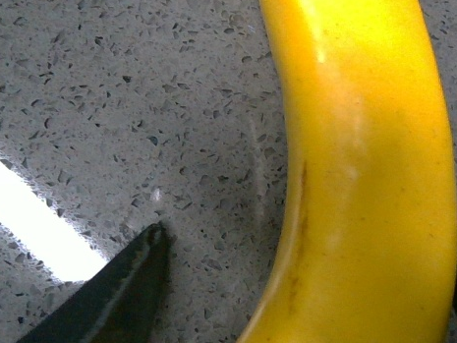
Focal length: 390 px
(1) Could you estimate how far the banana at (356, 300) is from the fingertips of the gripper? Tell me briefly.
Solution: 2.8 cm away.
